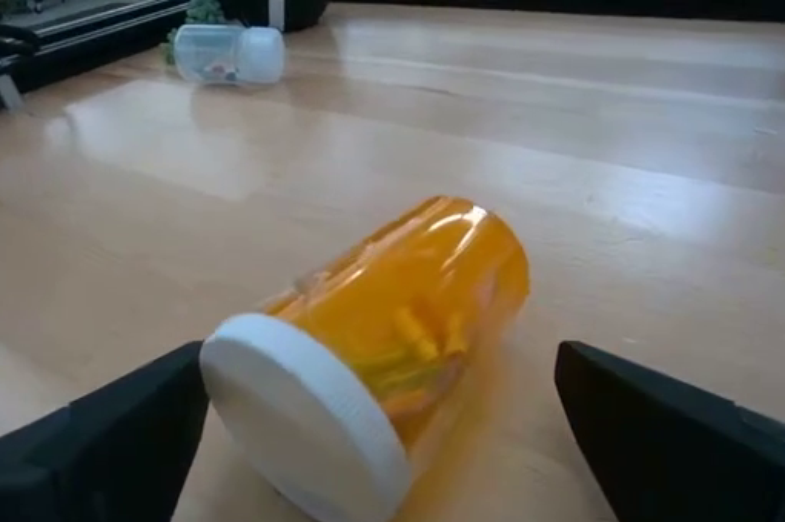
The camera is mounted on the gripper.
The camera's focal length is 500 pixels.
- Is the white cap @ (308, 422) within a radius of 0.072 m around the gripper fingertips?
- yes
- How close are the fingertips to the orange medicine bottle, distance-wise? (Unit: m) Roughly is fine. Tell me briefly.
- Roughly 0.03 m.
